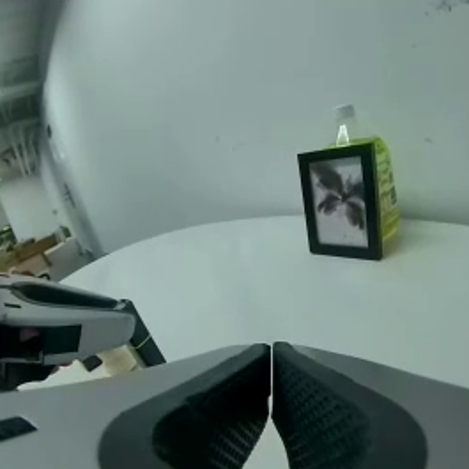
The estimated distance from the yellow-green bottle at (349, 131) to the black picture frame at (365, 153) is 6.6 centimeters.
